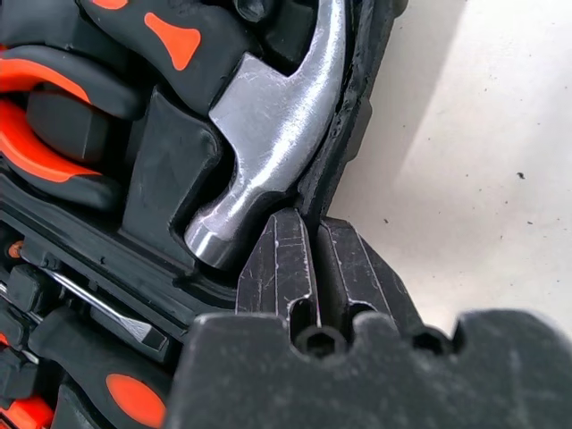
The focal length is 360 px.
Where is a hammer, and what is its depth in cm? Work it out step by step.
Position in the image: (273, 116)
Opposite edges: (220, 98), (313, 154)
Apparent size = sqrt((313 - 220)^2 + (154 - 98)^2) = 109 px
Physical size: about 3.2 cm
Depth = focal length * physical size / apparent size = 360 * 3.2 / 109 = 10.6 cm
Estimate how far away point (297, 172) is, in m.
0.100
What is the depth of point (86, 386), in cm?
13.0
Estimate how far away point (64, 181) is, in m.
0.124
